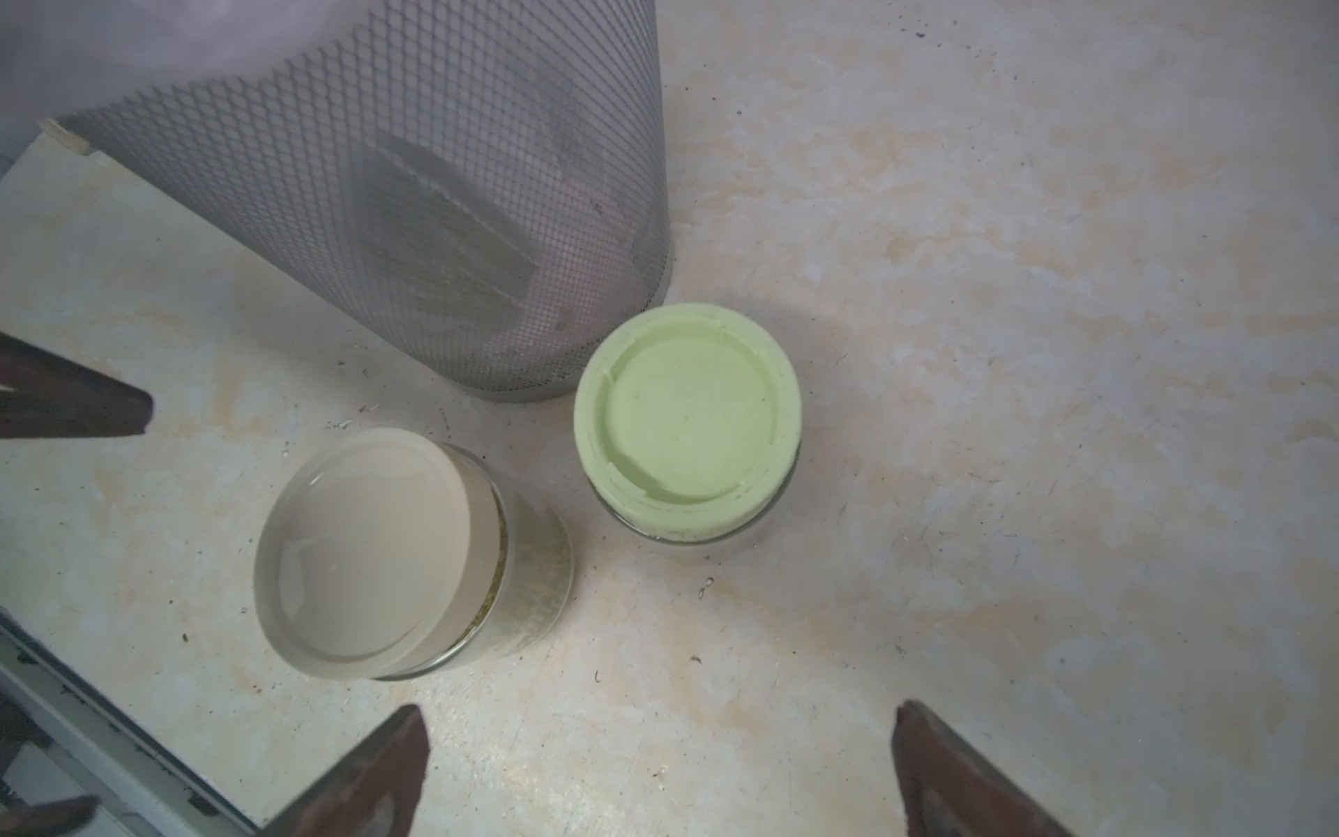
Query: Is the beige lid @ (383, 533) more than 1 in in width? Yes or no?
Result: yes
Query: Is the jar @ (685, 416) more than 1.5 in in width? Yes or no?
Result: yes
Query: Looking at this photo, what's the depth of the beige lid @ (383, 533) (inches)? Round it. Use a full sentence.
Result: In this image, the depth of the beige lid @ (383, 533) is roughly 6 in.
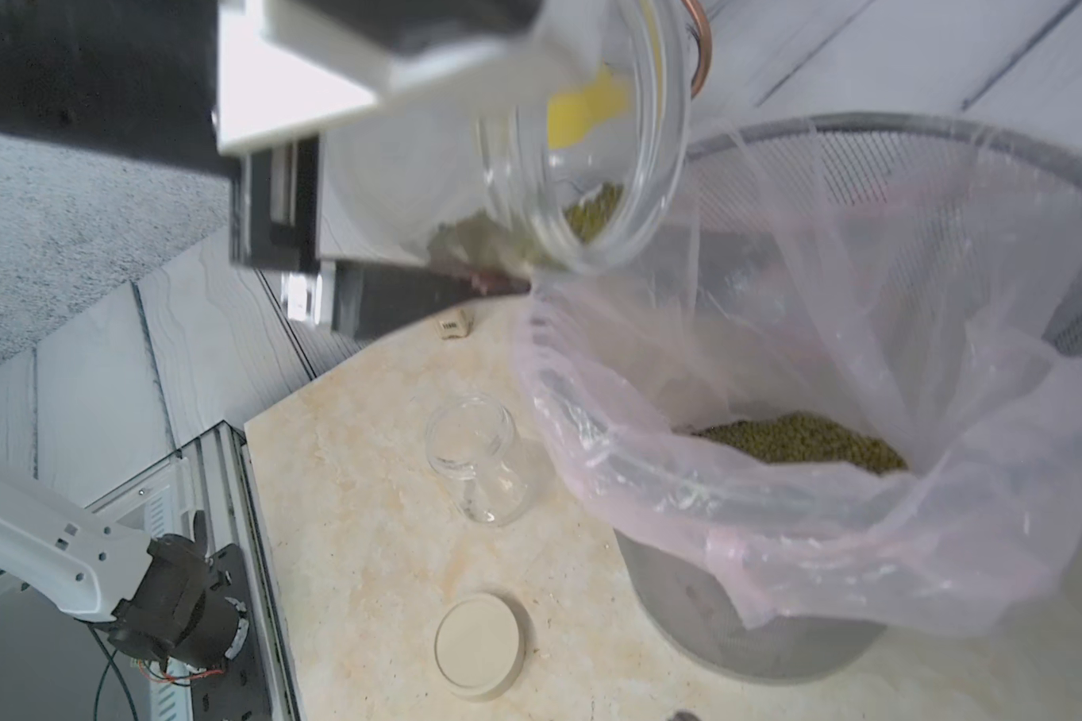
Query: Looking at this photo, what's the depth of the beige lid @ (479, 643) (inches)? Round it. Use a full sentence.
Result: In this image, the depth of the beige lid @ (479, 643) is roughly 17 in.
